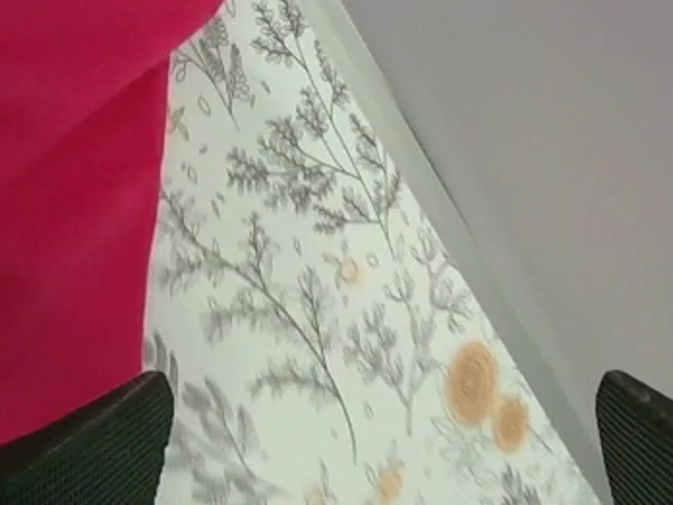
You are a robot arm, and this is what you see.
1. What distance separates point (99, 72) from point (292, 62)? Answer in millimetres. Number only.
78
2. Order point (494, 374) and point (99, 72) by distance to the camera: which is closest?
point (99, 72)
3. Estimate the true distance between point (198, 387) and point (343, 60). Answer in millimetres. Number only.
137
